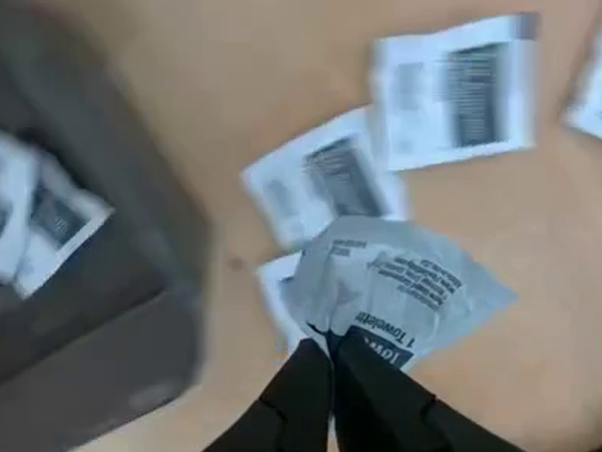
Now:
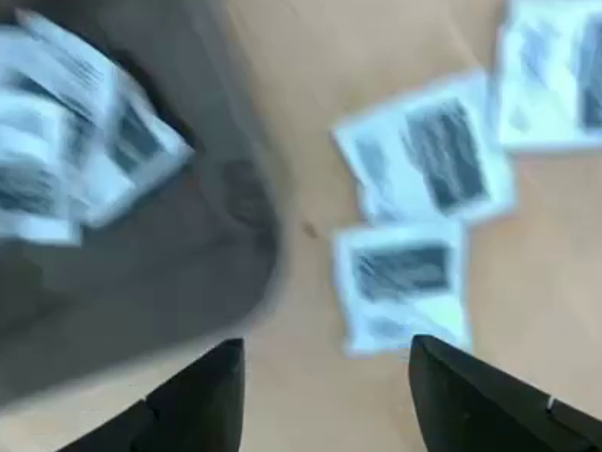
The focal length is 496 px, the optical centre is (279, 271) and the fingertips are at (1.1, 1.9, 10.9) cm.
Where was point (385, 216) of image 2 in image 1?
[300, 243]
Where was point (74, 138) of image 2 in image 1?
out of view
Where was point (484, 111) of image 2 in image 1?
[371, 143]
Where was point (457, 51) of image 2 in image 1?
[343, 93]
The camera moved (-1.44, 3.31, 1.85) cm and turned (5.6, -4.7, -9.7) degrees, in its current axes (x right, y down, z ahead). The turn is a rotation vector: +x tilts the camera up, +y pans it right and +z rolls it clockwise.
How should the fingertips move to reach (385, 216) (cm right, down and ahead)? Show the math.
In image 1: (300, 243)
Lens distortion: small
Without the rotation = (300, 243) rotated by (-5.6, 4.7, 9.7) degrees = (341, 299)
Disparity in y = 299 − 216 = 83 px
Pixels from centre = 299 − 271 = 28 px
Depth = (focal length × move down − pixels from centre × move ahead) ÷ disparity = (496 × 3.31 − 28 × 1.85) ÷ 83 = (1641.76 − 51.8) ÷ 83 = 1589.96 ÷ 83 = 19.2 cm
Right of the camera = (x − centre x) × depth ÷ focal length = (385 − 279) × 19.2 ÷ 496 = 4.1 cm
Down from the camera = (y − centre y) × depth ÷ focal length = (216 − 271) × 19.2 ÷ 496 = -2.1 cm
Offset = (right, down, depth) − fingertips = (4.1, -2.1, 19.2) − (1.1, 1.9, 10.9) = (3.0, -4.0, 8.3) cm
Between the fingers? no
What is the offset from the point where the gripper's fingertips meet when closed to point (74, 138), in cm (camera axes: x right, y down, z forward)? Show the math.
In image 1: out of view, so can't triangulate
Estimated depth ≈ 18.7 cm
Right of the camera = (x − centre x) × depth ÷ focal length = (74 − 279) × 18.7 ÷ 496 = -7.7 cm
Down from the camera = (y − centre y) × depth ÷ focal length = (138 − 271) × 18.7 ÷ 496 = -5.0 cm
Offset = (right, down, depth) − fingertips = (-7.7, -5.0, 18.7) − (1.1, 1.9, 10.9) = (-8.8, -6.9, 7.8) cm
Between the fingers? no
